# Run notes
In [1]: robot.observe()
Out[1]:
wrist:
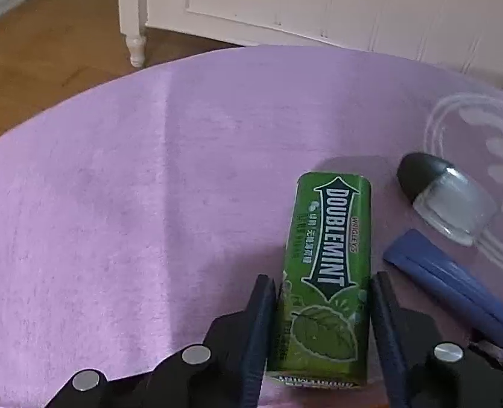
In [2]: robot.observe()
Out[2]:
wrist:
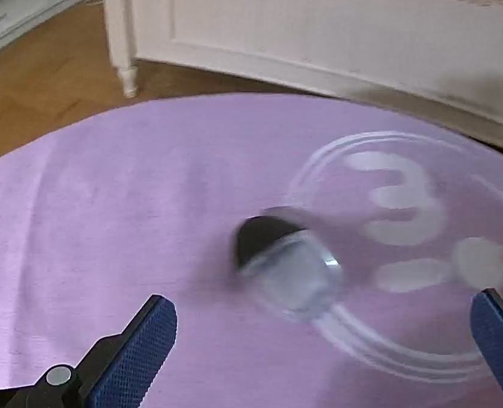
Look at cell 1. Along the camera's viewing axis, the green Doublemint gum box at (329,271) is 11.3 centimeters out.
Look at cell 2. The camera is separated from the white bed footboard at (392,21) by 77.6 centimeters.
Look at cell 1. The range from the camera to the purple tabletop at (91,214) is 14.1 centimeters.
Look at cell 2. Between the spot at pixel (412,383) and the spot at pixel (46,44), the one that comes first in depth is the spot at pixel (412,383).
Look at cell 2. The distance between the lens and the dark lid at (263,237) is 16.4 centimeters.
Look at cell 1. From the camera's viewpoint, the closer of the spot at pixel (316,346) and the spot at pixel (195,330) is the spot at pixel (316,346).
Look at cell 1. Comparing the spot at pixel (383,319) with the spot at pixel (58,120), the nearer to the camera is the spot at pixel (383,319).
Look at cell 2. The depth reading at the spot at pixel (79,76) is 136.4 centimeters.
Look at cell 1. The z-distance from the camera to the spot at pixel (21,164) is 15.1 centimeters.
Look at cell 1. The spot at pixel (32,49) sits 128.2 centimeters from the camera.
